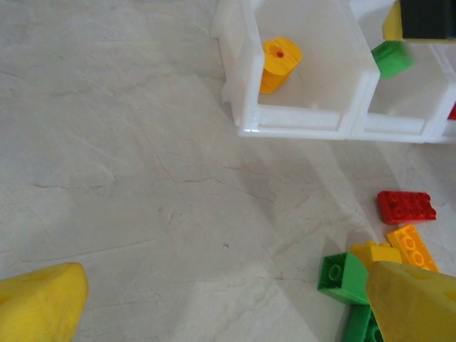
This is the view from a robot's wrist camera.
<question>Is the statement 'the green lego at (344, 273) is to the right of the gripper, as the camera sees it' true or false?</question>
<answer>true</answer>
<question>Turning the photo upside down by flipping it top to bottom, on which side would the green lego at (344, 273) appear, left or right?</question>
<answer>right</answer>
